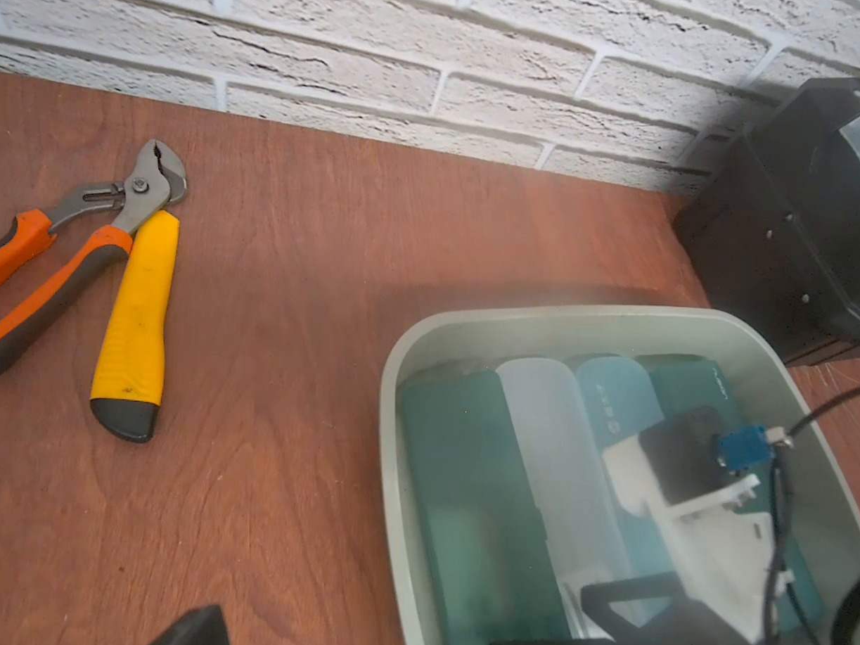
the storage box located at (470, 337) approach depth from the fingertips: 23.5 centimetres
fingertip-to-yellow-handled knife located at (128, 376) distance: 26.3 centimetres
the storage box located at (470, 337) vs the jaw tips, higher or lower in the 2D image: higher
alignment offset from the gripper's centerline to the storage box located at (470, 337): 1.4 centimetres right and 5.4 centimetres down
